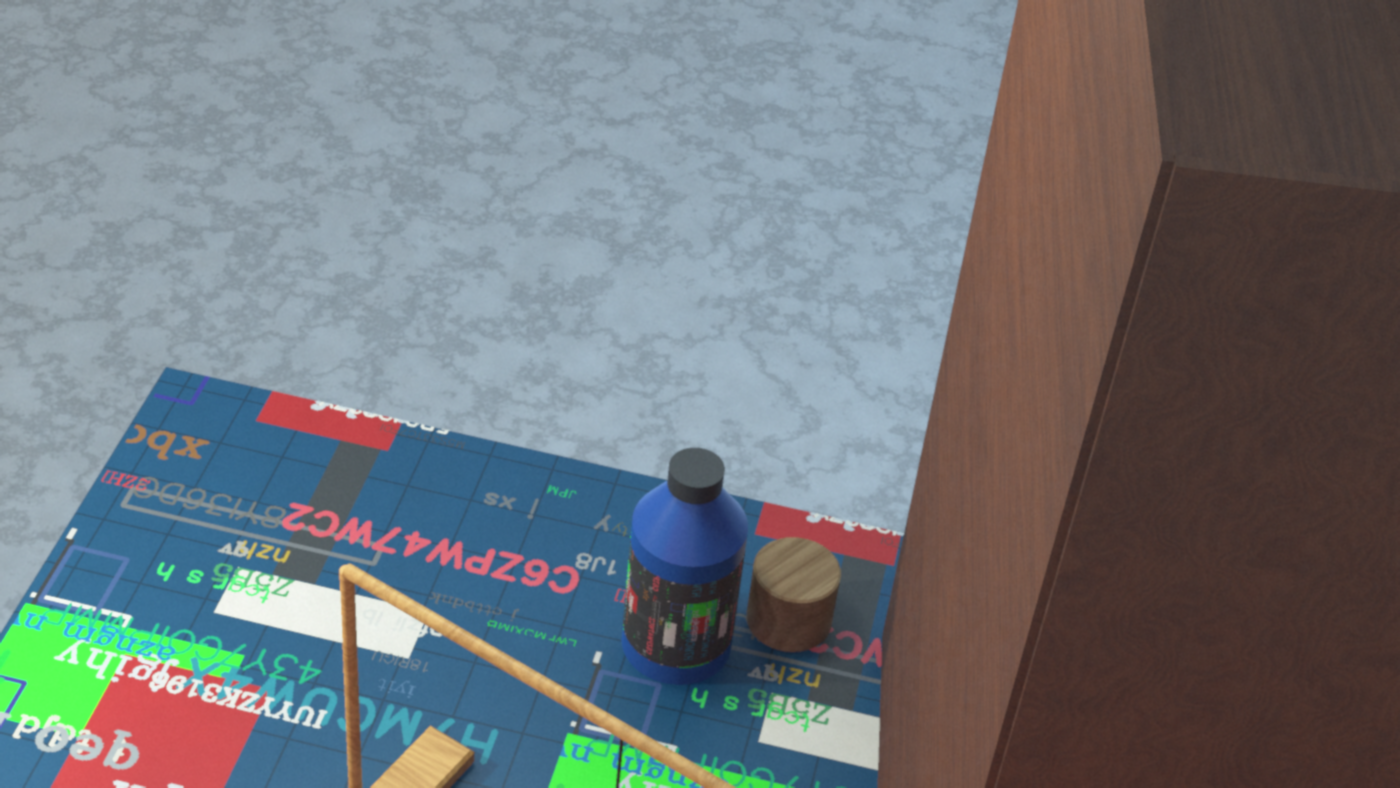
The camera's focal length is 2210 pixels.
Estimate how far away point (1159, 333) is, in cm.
64.7
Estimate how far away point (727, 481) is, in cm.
259.8
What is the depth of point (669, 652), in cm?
123.0
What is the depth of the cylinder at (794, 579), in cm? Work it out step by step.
Real size ≈ 6.5 cm
Edges: (783, 650), (802, 538)
Apparent size = √((802 − 783)² + (650 − 538)²) = 114 px
Depth = focal length × real size / apparent size = 2210 × 6.5 / 114 = 126.0 cm
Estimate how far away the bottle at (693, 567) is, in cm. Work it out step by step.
Real size ≈ 6.1 cm
Edges: (629, 559), (741, 573)
Apparent size = √((741 − 629)² + (573 − 559)²) = 113 px
Depth = focal length × real size / apparent size = 2210 × 6.1 / 113 = 119.3 cm
